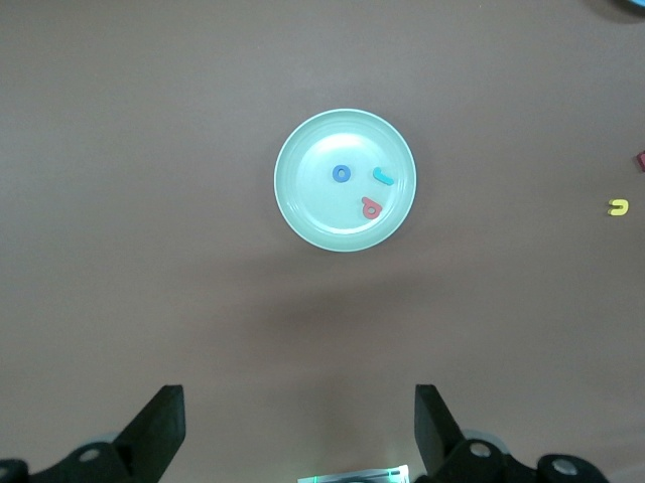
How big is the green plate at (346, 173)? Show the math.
True size: about 19.6 cm
Edges: (345, 109), (345, 251)
Size in pixels = 251 - 109 = 142 px
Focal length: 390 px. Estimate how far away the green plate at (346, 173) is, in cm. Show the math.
Distance = focal length * true size / size in pixels = 390 * 19.6 / 142 = 53.8 cm
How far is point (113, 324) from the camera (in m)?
0.620
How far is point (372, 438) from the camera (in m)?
0.662
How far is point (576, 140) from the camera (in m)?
0.552
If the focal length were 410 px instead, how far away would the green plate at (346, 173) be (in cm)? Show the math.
Distance = focal length * true size / size in pixels = 410 * 19.6 / 142 = 56.6 cm
